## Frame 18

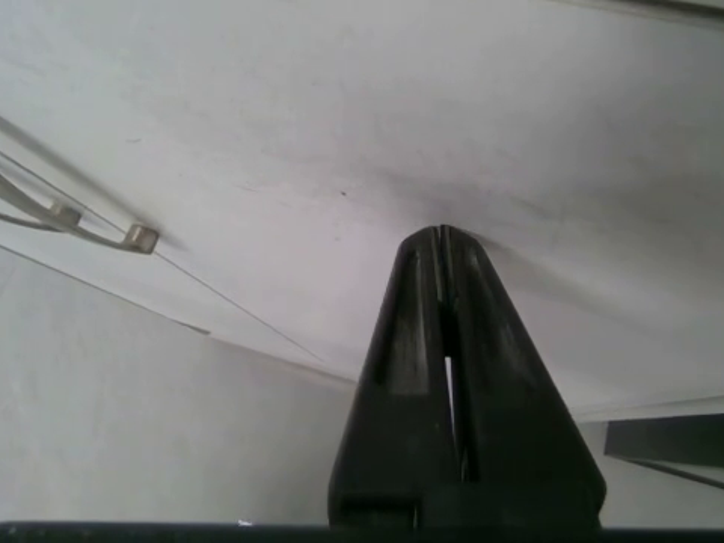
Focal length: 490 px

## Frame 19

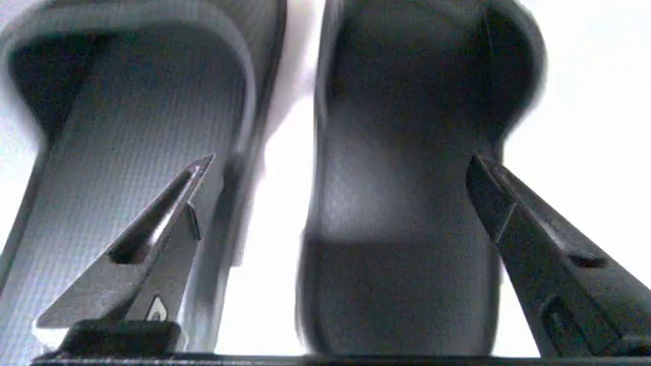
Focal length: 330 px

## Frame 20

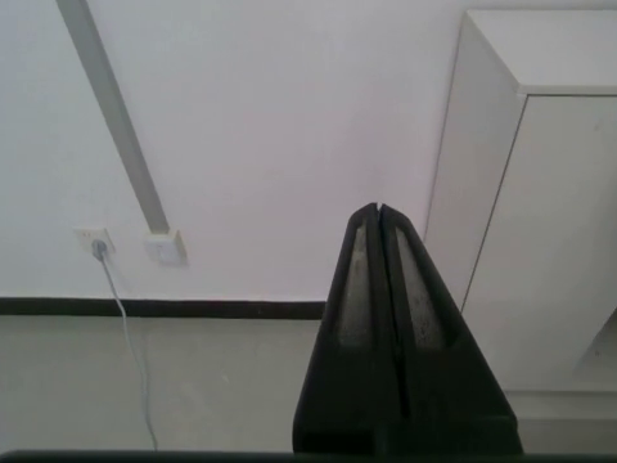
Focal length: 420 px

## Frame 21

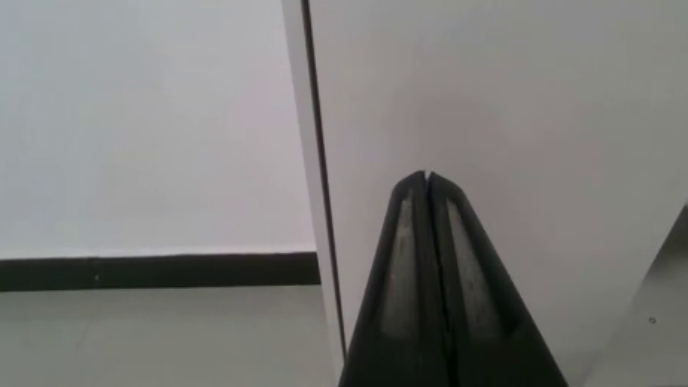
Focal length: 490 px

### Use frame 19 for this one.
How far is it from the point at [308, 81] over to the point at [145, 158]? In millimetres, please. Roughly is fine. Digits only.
106

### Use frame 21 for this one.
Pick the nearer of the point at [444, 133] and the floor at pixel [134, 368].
point at [444, 133]

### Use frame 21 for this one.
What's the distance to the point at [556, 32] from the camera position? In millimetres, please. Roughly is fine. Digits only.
220

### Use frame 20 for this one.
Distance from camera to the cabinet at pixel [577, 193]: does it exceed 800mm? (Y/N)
N

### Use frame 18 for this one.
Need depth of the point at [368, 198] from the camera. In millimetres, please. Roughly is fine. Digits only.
169

